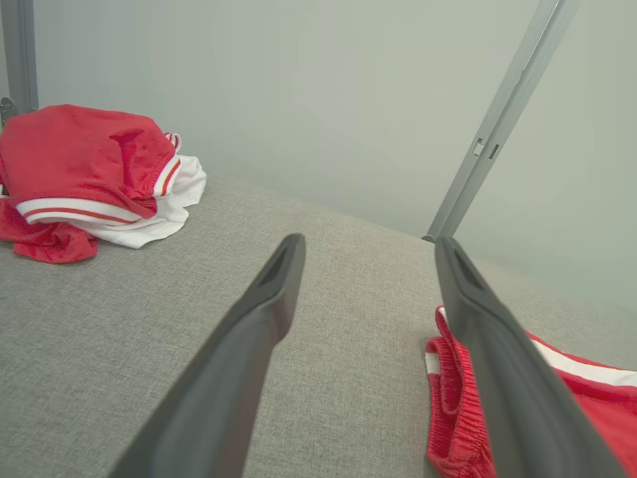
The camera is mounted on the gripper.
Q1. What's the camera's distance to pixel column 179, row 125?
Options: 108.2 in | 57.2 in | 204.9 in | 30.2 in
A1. 30.2 in

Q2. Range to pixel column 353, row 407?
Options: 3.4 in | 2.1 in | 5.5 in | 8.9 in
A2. 8.9 in

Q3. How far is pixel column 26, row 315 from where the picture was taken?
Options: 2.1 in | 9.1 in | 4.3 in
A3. 9.1 in

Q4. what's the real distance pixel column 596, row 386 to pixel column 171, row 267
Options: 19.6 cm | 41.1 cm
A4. 41.1 cm

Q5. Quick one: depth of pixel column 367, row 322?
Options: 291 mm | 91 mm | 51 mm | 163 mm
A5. 291 mm

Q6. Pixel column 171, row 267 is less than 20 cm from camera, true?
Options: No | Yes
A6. No

